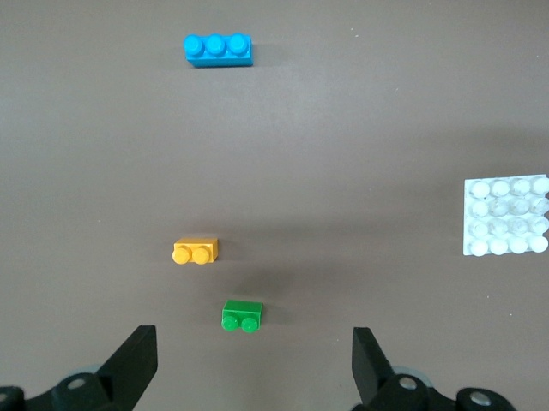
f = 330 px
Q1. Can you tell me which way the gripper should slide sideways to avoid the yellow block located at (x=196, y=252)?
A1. right

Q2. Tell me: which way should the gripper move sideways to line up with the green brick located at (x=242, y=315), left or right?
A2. left

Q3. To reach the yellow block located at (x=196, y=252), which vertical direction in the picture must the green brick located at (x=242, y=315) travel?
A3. up

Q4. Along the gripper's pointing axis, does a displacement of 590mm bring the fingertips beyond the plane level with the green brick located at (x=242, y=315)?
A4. Yes.

